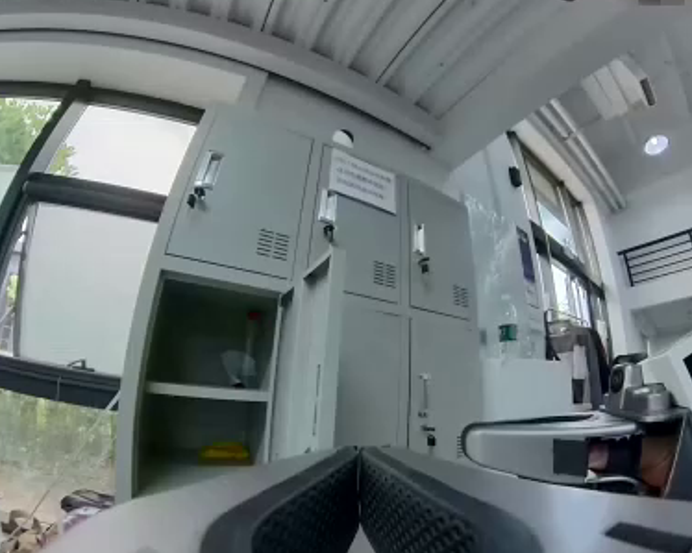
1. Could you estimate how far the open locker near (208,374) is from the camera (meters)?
0.706 m.
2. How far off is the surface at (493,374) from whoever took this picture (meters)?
0.767 m.
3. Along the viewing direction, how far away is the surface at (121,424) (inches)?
14.0 in.
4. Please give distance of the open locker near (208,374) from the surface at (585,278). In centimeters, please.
475.9 cm.
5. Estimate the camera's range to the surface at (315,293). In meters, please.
0.424 m.
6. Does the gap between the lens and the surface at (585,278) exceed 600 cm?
No.
